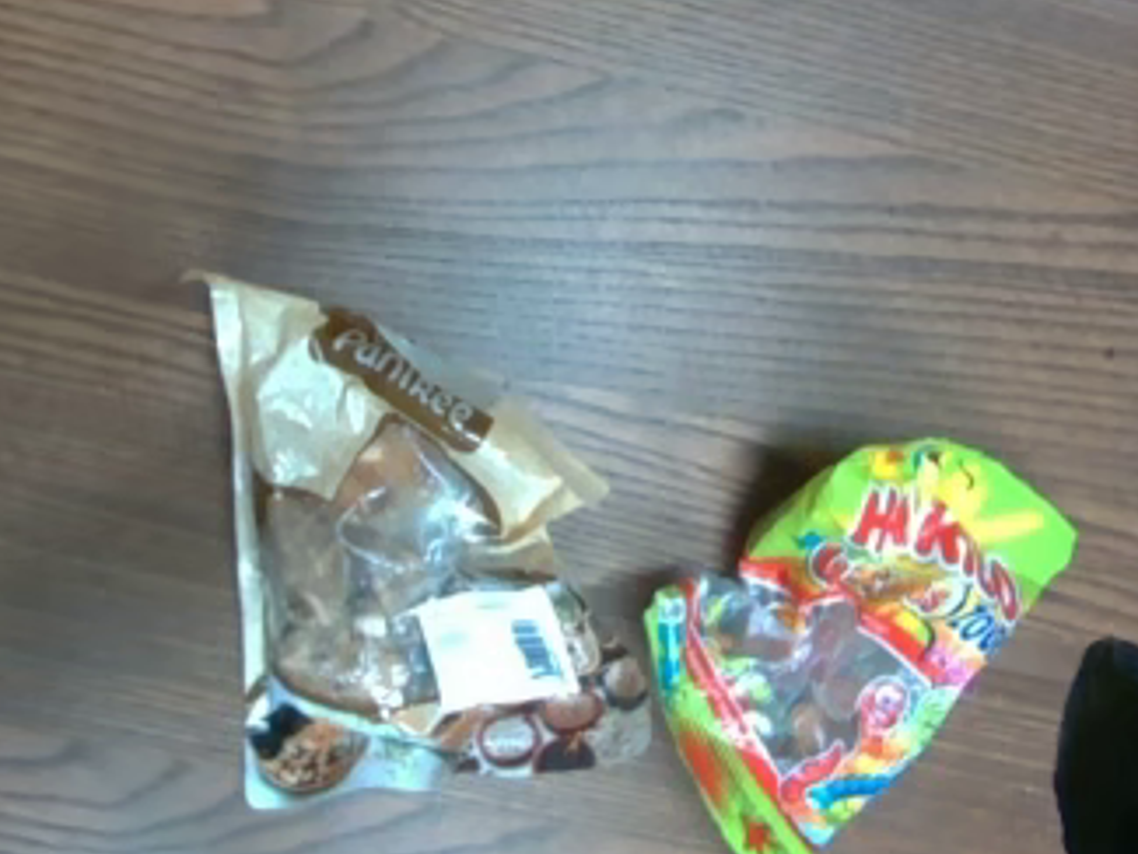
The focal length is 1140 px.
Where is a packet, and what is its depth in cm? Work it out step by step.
Pixel: (817, 652)
Edge pixels: (696, 779), (980, 456)
Size in pixels = √((980 − 696)² + (779 − 456)²) = 430 px
Physical size ≈ 15.5 cm
Depth = focal length × physical size / size in pixels = 1140 × 15.5 / 430 = 41.1 cm
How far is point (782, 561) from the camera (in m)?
0.40
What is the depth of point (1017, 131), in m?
0.45
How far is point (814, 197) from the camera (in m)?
0.45
